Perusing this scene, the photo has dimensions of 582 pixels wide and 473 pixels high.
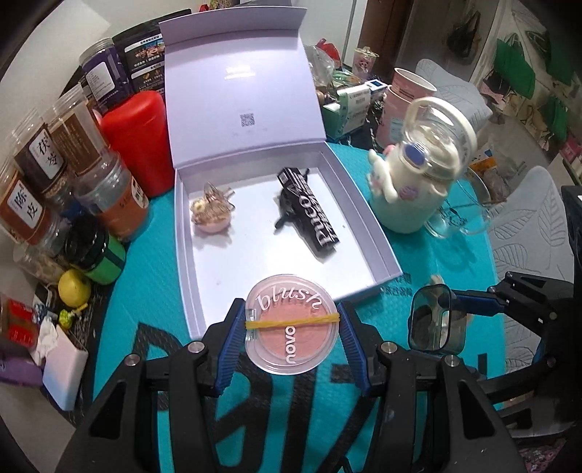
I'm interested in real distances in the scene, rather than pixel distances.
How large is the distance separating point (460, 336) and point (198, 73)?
0.423 meters

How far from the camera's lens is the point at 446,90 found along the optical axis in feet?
1.500

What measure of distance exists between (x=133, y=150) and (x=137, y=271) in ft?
0.542

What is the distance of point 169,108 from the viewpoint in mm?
236

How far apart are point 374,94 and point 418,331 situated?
22.58 inches

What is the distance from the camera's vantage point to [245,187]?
0.322 metres

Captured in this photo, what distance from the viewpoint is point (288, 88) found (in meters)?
0.272

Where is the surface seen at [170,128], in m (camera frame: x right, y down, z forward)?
(-0.165, -0.162, 0.244)

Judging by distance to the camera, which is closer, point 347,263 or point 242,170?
point 347,263

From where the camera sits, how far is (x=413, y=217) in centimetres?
26.2

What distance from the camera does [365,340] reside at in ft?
0.274

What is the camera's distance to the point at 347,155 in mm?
371

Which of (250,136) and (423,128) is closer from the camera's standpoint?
(423,128)

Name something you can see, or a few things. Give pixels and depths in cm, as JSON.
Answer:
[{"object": "black tube", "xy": [309, 215], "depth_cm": 26.6}, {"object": "small pink ornament", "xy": [212, 215], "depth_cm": 25.7}, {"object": "open white box", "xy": [378, 233], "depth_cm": 24.5}, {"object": "round blush compact", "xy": [290, 323], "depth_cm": 11.0}]

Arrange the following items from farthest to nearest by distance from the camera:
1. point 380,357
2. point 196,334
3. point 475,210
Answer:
point 475,210, point 196,334, point 380,357

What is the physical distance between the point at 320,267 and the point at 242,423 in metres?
0.208

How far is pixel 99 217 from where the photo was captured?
209 mm

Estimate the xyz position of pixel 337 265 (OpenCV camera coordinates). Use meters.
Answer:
(0.060, 0.024, 0.276)
